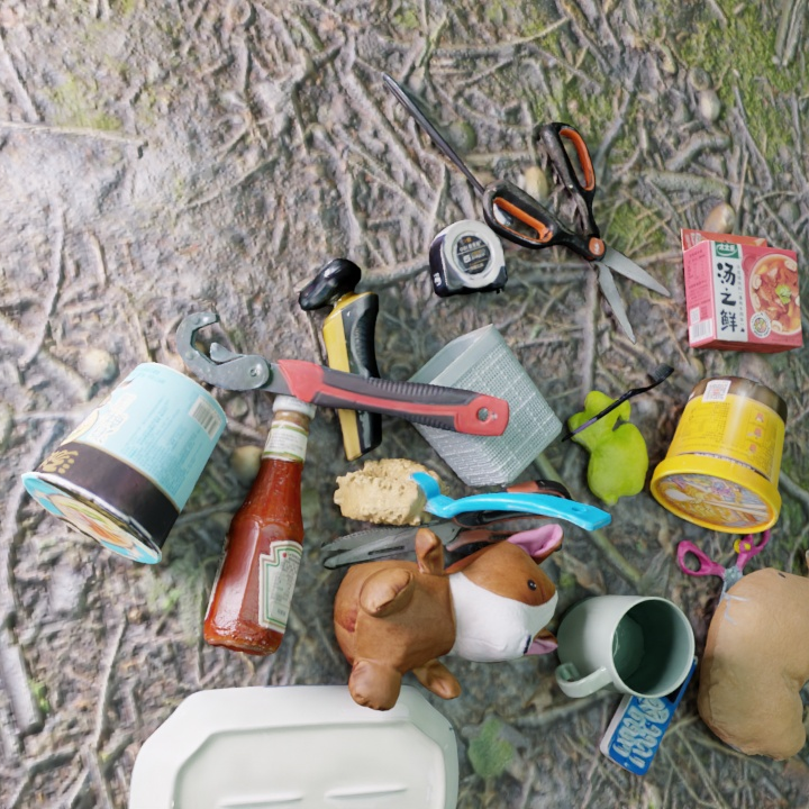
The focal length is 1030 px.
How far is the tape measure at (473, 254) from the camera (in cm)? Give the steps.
Edges: (428, 258), (505, 258)
Actual size across the view: about 6.9 cm
Apparent size = 505 - 428 = 77 px
Depth = focal length * actual size / apparent size = 1030 * 6.9 / 77 = 92.3 cm
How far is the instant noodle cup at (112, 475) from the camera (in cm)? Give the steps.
Edges: (167, 366), (84, 534)
Actual size across the view: about 13.8 cm
Apparent size = sqrt((167 - 84)^2 + (534 - 366)^2) = 187 px
Depth = focal length * actual size / apparent size = 1030 * 13.8 / 187 = 76.0 cm
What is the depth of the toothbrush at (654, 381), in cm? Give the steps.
Edges: (570, 440), (671, 365)
Actual size across the view: about 11.7 cm
Apparent size = sqrt((671 - 570)^2 + (440 - 365)^2) = 126 px
Depth = focal length * actual size / apparent size = 1030 * 11.7 / 126 = 95.6 cm
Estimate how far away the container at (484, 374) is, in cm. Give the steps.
Edges: (435, 354), (521, 473)
Actual size across the view: about 12.6 cm
Apparent size = sqrt((521 - 435)^2 + (473 - 354)^2) = 147 px
Depth = focal length * actual size / apparent size = 1030 * 12.6 / 147 = 88.3 cm
